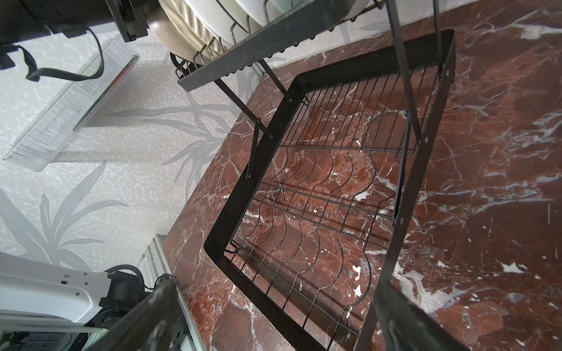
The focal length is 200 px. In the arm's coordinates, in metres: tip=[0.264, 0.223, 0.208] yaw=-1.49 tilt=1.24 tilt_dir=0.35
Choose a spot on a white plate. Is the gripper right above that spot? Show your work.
White plate: pixel (211, 13)
Going straight down, the gripper lands at: (386, 324)
Offset right in the picture ≈ 0.000 m
Offset up in the picture ≈ 0.159 m
Picture right, in the arm's axes = (cos(yaw), sin(yaw)) = (cos(-1.49), sin(-1.49)) = (0.081, -0.997)
Picture up, in the arm's axes = (-sin(yaw), cos(yaw)) = (0.997, 0.081)
Move = offset right × picture right + offset up × picture up = 0.000 × (0.081, -0.997) + 0.159 × (0.997, 0.081) = (0.159, 0.013) m
New position = tip + move = (0.264, 0.223) + (0.159, 0.013) = (0.423, 0.236) m
Distance to move = √(0.159² + 0.013²) = 0.160 m
Lined up (within 0.02 m)? 0.160 ≥ 0.02, so no
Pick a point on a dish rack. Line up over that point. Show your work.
Dish rack: pixel (309, 229)
Going straight down, the gripper lands at: (386, 324)
Offset right in the picture ≈ -0.081 m
Offset up in the picture ≈ 0.125 m
Picture right, in the arm's axes = (cos(yaw), sin(yaw)) = (cos(-1.49), sin(-1.49)) = (0.081, -0.997)
Picture up, in the arm's axes = (-sin(yaw), cos(yaw)) = (0.997, 0.081)
Move = offset right × picture right + offset up × picture up = -0.081 × (0.081, -0.997) + 0.125 × (0.997, 0.081) = (0.118, 0.091) m
New position = tip + move = (0.264, 0.223) + (0.118, 0.091) = (0.382, 0.314) m
Distance to move = √(0.118² + 0.091²) = 0.149 m
Already lined up (within 0.02 m)? 0.149 ≥ 0.02, so no
